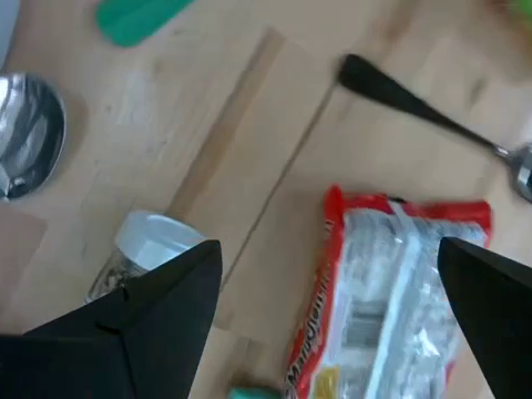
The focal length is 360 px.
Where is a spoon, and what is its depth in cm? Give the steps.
Position in the image: (9, 120)
Edge pixels: (8, 74), (8, 200)
Apparent size = 200 - 74 = 126 px
Actual size ≈ 5.4 cm
Distance = focal length * actual size / apparent size = 360 * 5.4 / 126 = 15.4 cm
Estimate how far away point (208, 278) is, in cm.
9.4
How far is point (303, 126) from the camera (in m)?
0.196
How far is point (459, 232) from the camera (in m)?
0.208
